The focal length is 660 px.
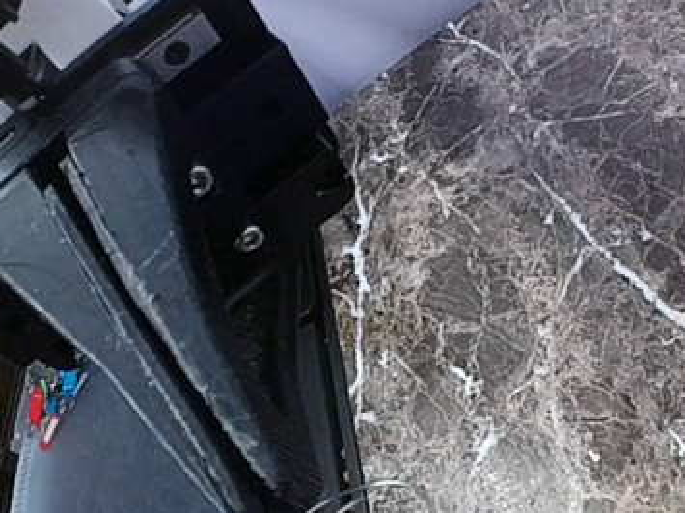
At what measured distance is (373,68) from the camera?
703 mm

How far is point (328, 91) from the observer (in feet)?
2.343

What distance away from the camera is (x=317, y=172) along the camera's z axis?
161 millimetres

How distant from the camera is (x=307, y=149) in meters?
0.160

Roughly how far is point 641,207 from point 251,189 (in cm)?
28.8

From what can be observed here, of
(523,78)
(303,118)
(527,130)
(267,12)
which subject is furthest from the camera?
(267,12)

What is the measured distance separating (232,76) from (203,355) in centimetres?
7.3

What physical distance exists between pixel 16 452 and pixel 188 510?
0.400 m

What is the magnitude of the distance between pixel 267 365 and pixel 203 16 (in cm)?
7.7

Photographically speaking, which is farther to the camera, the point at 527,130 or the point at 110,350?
the point at 527,130

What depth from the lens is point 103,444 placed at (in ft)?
2.004

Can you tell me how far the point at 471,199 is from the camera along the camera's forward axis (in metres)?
0.468

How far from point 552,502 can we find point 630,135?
23.9cm

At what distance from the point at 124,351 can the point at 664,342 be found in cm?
29.0

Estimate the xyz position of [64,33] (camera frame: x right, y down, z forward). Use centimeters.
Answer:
(-6.1, -4.9, 13.2)

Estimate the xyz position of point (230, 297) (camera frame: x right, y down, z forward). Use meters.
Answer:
(-0.025, 0.009, 0.147)

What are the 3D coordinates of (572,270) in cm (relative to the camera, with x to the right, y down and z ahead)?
(13.6, 0.8, 37.5)

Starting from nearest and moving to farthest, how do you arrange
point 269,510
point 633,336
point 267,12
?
point 269,510, point 633,336, point 267,12

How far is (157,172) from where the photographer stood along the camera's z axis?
0.365 feet

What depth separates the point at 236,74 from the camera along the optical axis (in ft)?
0.477

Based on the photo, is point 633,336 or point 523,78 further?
point 523,78

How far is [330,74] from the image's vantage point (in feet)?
2.307

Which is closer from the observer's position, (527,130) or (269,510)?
(269,510)
